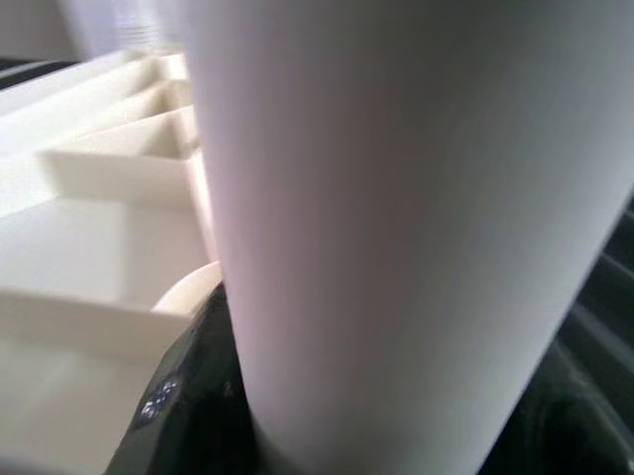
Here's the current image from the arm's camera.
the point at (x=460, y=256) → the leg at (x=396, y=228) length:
0.9 cm
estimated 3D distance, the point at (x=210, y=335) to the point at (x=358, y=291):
2.6 cm
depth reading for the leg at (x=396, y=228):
4.6 cm
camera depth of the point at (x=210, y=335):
6.2 cm
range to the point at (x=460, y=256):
4.7 cm
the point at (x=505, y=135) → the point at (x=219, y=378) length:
4.9 cm
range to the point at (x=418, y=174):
4.3 cm
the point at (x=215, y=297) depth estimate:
7.1 cm
